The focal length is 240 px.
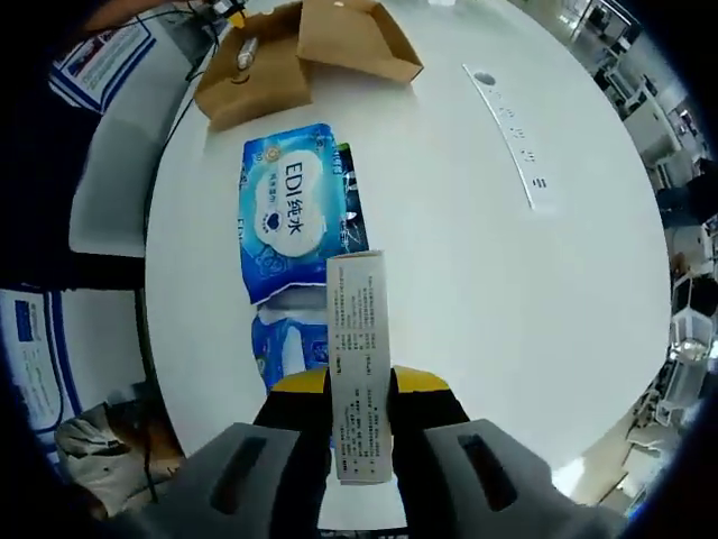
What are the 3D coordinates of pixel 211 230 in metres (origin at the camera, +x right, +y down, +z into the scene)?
(-0.190, -0.044, 0.258)

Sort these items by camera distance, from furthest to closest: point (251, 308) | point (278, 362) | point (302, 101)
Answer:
point (302, 101) → point (251, 308) → point (278, 362)

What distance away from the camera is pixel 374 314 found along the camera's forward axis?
101 millimetres

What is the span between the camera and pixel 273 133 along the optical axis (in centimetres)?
27.1

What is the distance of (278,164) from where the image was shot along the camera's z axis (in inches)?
8.70

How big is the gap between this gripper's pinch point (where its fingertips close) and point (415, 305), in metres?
0.11

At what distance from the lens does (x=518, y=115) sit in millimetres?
254

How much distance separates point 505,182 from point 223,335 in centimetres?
39.0

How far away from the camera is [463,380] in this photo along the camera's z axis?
0.21 meters

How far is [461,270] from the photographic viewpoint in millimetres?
232

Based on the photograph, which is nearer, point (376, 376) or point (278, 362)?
point (376, 376)

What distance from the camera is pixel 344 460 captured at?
8.3 centimetres

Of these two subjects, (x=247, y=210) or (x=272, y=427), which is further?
(x=247, y=210)

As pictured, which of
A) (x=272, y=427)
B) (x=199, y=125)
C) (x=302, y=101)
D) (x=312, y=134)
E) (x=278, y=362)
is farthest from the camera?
(x=199, y=125)

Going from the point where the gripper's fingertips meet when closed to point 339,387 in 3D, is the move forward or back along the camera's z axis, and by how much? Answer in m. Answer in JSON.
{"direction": "back", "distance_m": 0.035}

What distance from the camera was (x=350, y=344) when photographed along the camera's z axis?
9.8 cm

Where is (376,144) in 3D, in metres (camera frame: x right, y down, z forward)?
(0.020, -0.145, 0.257)

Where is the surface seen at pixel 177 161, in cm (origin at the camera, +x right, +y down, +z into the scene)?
(-30.8, -17.7, 28.3)

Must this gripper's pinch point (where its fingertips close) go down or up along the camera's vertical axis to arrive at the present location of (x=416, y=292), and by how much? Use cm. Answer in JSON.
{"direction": "up", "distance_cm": 2.8}

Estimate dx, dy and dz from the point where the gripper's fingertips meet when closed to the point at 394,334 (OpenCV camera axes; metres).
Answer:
(0.023, 0.013, 0.100)

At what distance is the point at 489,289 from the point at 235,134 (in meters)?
0.40

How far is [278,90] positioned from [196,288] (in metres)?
0.28

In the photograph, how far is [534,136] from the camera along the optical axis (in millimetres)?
247

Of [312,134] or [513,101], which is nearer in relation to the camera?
[312,134]

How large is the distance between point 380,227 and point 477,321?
144mm

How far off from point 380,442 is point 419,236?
0.20 meters

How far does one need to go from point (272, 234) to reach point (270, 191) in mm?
46
